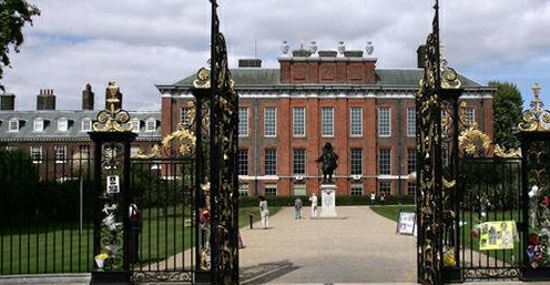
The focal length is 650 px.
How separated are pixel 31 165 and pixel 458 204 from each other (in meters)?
7.24

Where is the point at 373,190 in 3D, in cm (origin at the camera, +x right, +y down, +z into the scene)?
(798, 388, 5228)

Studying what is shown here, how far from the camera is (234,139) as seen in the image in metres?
10.1

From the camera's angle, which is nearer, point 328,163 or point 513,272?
point 513,272

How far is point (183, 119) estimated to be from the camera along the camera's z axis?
427 inches

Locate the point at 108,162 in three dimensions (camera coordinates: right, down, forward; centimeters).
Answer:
(-255, 31, 1026)

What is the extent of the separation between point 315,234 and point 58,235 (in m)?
8.72

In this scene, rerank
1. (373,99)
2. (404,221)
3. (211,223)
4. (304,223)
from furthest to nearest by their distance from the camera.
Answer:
(373,99), (304,223), (404,221), (211,223)

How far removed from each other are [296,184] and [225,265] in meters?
43.7

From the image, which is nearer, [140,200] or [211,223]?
[211,223]

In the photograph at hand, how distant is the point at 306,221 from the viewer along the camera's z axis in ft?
94.6

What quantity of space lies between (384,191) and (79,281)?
4400 cm

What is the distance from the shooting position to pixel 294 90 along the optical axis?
53.1 metres

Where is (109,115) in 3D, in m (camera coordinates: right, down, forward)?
(-2.54, -0.41, 10.27)

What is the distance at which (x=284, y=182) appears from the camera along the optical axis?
53.0 metres

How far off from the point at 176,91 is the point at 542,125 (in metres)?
44.2

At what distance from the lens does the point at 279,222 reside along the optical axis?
28228 millimetres

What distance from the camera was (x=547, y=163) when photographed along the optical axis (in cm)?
981

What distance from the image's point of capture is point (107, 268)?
9996 millimetres

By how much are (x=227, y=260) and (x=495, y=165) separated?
4.53 meters

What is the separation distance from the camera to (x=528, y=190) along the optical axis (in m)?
9.81

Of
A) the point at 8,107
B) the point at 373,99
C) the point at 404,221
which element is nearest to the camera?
the point at 404,221

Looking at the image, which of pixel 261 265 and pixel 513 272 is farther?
pixel 261 265
